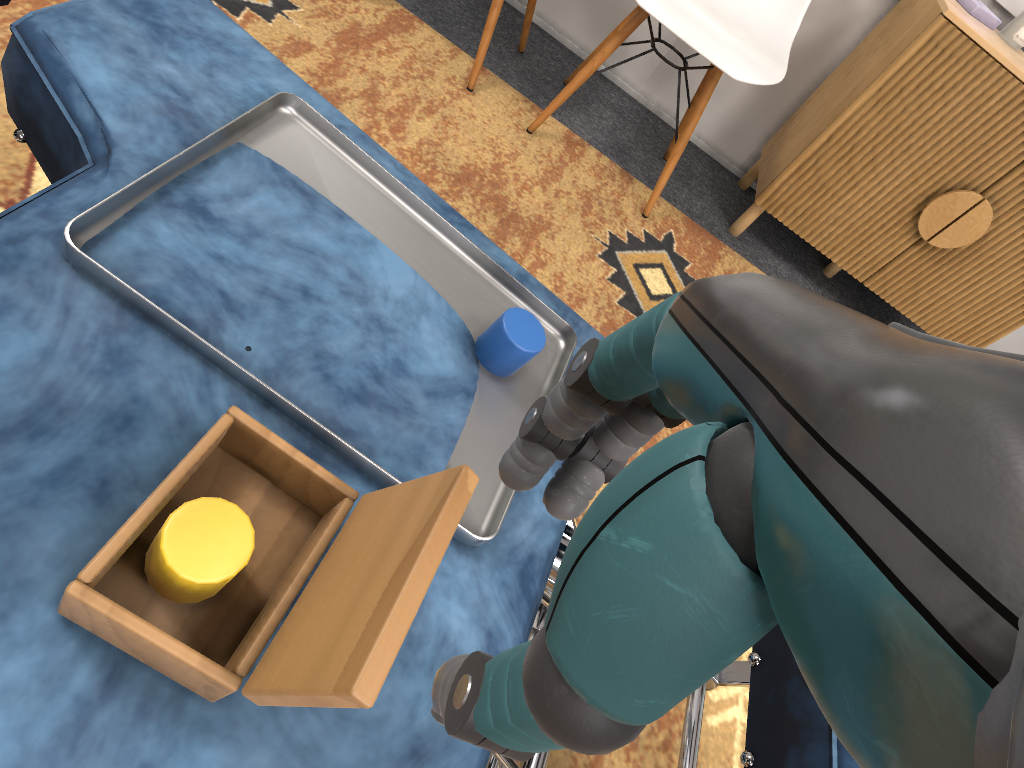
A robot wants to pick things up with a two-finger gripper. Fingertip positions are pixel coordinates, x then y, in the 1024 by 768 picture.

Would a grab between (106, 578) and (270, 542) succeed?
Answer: Yes

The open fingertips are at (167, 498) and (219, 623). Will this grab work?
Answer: Yes

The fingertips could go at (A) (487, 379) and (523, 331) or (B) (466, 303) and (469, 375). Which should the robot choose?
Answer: A

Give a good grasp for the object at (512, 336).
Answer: [[475, 320], [528, 379]]

